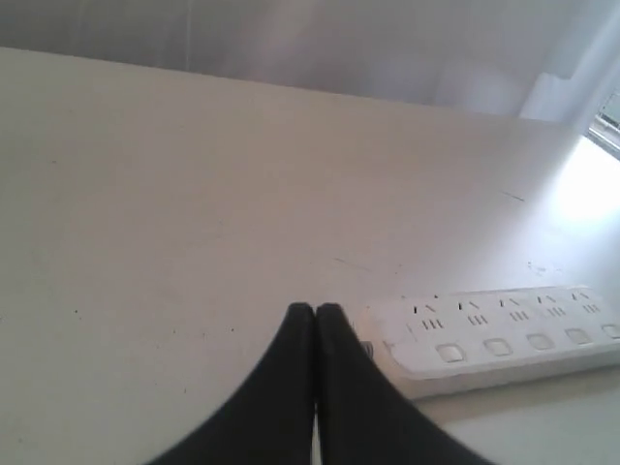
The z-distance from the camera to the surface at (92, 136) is 47.8 centimeters.
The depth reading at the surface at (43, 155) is 42.9 centimeters.
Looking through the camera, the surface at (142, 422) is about 25.6 centimeters away.
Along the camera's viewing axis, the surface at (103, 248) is 35.4 centimeters out.
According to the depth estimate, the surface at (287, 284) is 37.4 centimeters from the camera.
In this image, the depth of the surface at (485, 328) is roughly 35.1 centimeters.
